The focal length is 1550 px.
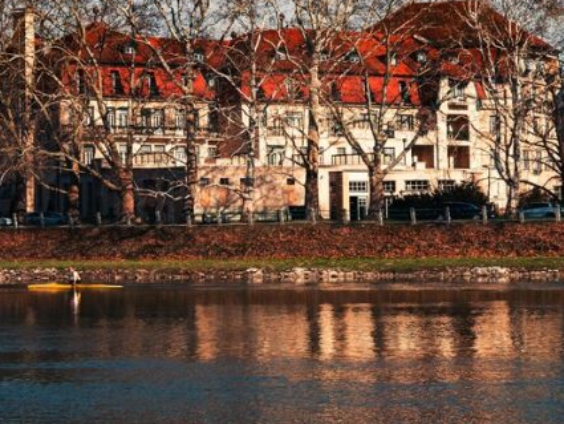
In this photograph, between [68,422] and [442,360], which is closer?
[68,422]

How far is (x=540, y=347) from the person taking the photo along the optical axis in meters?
52.5

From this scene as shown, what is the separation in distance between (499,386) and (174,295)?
34.9m

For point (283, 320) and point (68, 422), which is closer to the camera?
point (68, 422)

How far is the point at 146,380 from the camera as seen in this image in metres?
46.3

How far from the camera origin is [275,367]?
48524 millimetres

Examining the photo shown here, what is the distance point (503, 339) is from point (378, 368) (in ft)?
28.6

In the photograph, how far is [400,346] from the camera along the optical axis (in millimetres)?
53641

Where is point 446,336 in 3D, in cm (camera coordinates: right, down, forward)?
(593, 449, 5634)

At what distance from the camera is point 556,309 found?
218 ft

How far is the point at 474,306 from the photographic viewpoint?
68732 millimetres

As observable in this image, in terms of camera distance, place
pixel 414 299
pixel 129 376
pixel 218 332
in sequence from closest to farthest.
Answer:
pixel 129 376 < pixel 218 332 < pixel 414 299

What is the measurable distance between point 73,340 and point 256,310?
12.7 meters

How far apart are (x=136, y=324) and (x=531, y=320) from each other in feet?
51.9

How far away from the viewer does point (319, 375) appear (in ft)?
153

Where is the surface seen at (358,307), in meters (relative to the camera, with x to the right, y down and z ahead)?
(3.41, 4.23, 69.14)

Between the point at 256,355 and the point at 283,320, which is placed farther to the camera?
the point at 283,320

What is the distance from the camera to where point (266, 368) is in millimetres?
48273

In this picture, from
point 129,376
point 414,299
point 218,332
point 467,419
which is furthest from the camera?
point 414,299

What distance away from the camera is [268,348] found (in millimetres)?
53303

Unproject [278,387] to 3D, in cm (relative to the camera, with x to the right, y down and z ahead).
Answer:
(-11, 494, 4421)

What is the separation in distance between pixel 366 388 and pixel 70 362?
1193 centimetres

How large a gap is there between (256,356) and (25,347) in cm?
949
